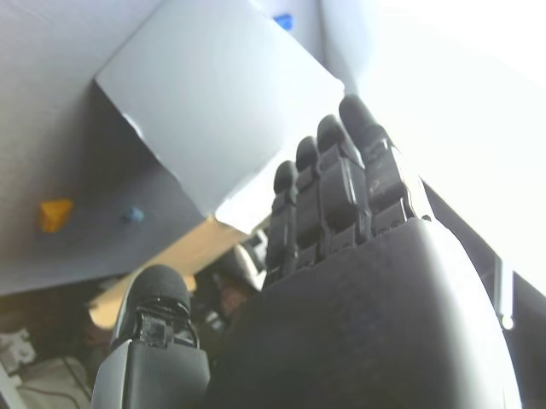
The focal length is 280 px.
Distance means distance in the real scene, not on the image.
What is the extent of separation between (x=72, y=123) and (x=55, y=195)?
0.10 meters

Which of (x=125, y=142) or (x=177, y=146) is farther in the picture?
(x=125, y=142)

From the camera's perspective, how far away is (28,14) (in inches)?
7.11

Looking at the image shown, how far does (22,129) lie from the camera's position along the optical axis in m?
0.24

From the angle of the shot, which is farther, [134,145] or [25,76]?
[134,145]

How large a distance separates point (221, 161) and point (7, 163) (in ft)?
0.69

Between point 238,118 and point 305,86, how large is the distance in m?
0.06

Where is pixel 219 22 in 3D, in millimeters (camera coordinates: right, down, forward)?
(-58, -157, 224)

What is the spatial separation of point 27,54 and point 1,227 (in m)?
0.21

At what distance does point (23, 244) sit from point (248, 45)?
369mm

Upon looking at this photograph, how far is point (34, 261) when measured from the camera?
0.38 m

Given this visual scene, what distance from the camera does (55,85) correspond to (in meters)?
0.23

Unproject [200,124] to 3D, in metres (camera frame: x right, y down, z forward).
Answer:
(-0.072, -0.073, 0.221)

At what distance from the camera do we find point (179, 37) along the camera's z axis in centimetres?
23.0

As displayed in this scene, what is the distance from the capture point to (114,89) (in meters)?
0.24

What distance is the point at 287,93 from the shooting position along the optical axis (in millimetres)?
210

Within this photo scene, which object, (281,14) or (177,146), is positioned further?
(281,14)

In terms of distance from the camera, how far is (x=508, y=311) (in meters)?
0.48

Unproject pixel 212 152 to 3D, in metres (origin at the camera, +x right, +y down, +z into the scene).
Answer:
(-0.062, -0.051, 0.217)

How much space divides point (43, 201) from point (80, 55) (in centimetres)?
18.2

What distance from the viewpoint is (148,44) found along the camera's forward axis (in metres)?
0.23
